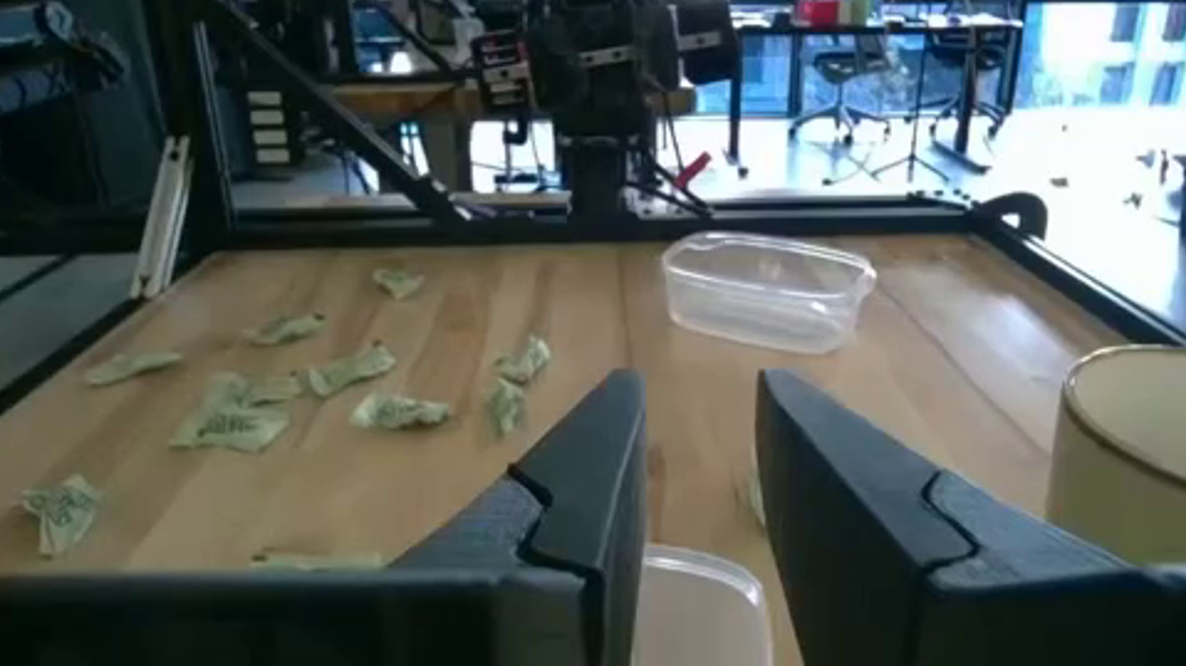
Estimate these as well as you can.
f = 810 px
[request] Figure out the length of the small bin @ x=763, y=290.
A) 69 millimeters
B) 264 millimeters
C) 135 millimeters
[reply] C
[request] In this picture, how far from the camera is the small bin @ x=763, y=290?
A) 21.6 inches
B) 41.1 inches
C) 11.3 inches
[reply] A
